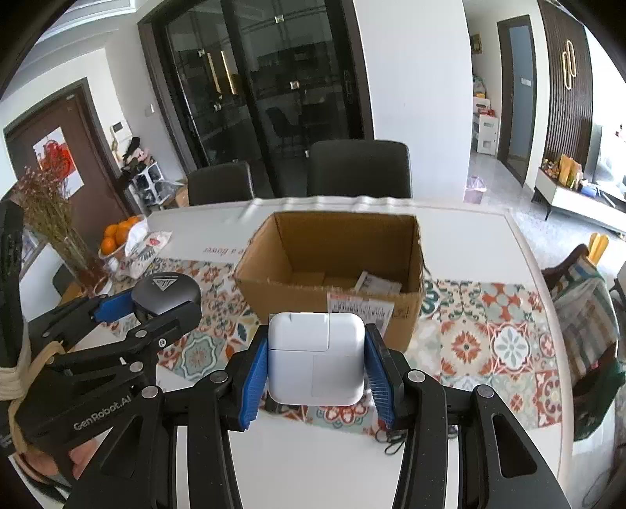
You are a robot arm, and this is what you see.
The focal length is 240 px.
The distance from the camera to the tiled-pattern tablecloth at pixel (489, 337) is 31.9 cm.
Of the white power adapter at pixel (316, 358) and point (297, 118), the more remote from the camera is point (297, 118).
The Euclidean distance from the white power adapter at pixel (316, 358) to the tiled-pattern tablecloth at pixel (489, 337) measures 37.4 cm.
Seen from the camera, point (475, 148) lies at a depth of 269.6 cm.
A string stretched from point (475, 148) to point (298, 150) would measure 292.0 cm.
